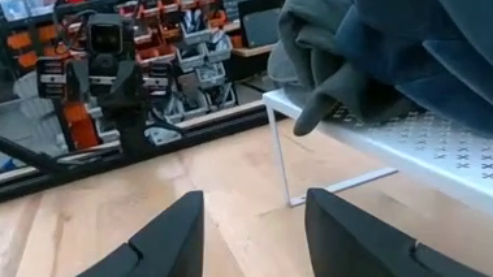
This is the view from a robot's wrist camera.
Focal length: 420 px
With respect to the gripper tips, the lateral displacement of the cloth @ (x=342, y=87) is 78 mm to the right.
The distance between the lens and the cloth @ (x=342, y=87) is 285 mm.
